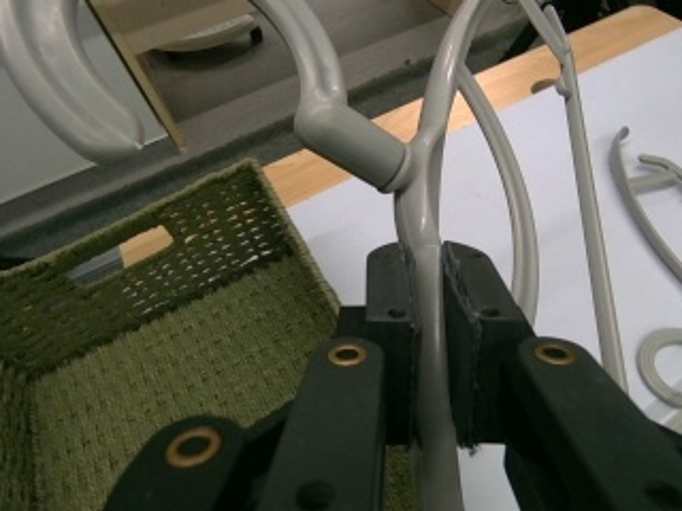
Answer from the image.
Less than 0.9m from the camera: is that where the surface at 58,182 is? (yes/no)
No.
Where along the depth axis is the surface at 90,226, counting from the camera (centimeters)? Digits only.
139.0
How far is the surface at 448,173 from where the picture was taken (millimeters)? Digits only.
482
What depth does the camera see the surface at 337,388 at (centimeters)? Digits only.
6.3
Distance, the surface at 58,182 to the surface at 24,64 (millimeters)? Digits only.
1495
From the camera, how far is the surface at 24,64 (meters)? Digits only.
0.103
